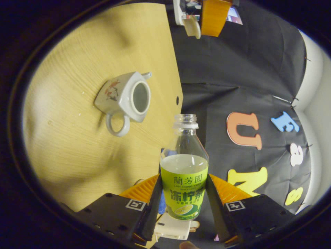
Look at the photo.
- Can you tell how far the surface at x=260, y=87 is from the camera? Roughly is fine.
- About 75 centimetres
- Say the depth of the surface at x=230, y=166. Roughly is fine.
- About 52 centimetres
- Quick one: depth of the surface at x=251, y=162? Roughly is fine.
- About 51 centimetres
- which one closer to camera, the surface at x=236, y=199 or the surface at x=255, y=77?
- The surface at x=236, y=199
- Looking at this photo, what's the depth of the surface at x=216, y=163? Roughly is fine.
- About 55 centimetres
- The surface at x=244, y=166 is how far from the camera? Roughly is fine.
- About 51 centimetres
- How far is it from the surface at x=251, y=162 over to the surface at x=230, y=166? Roughly is fine.
- About 17 centimetres
